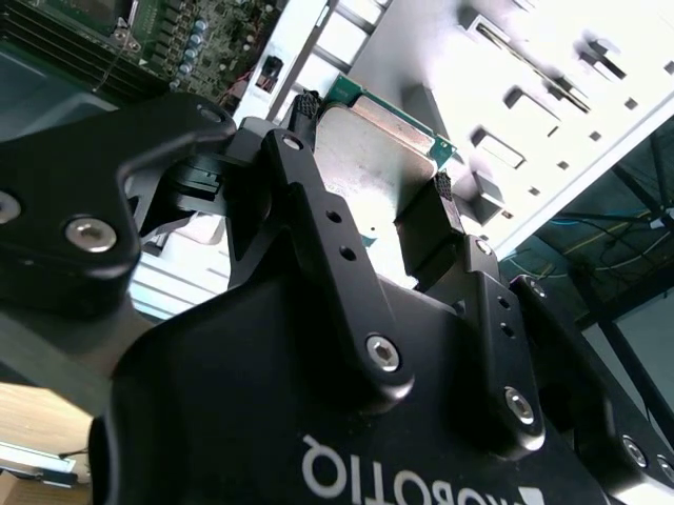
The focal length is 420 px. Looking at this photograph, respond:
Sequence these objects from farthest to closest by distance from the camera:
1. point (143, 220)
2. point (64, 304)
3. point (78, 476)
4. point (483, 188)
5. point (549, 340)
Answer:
1. point (78, 476)
2. point (483, 188)
3. point (549, 340)
4. point (143, 220)
5. point (64, 304)

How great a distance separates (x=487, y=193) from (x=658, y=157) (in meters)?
0.973

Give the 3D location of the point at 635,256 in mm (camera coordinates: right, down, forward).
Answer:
(1135, 19, 1557)

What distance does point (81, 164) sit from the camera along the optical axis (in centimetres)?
7.3

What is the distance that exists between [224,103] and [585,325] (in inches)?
72.43

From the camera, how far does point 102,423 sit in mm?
61

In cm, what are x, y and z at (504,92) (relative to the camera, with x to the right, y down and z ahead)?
(16.1, -15.0, 39.2)

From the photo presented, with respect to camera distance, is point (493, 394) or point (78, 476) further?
point (78, 476)

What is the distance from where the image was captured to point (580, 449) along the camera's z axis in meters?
0.095

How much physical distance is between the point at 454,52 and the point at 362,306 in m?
0.365

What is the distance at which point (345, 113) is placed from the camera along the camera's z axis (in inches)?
5.47

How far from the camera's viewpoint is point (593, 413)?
0.322ft

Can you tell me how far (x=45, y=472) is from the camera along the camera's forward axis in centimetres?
129.0

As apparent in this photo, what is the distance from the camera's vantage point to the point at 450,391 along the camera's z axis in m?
0.082

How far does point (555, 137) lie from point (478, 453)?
42.1 centimetres

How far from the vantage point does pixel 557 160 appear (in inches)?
17.47

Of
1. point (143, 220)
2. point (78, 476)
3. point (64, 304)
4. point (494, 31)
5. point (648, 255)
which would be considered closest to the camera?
point (64, 304)

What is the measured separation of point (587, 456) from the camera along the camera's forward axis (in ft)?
0.306

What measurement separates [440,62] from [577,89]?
0.421ft

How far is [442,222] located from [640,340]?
149.1 centimetres

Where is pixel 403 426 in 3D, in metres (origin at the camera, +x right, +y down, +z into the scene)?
(0.012, 0.030, 0.071)

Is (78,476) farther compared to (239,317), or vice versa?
(78,476)

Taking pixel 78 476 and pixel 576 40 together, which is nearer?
pixel 576 40
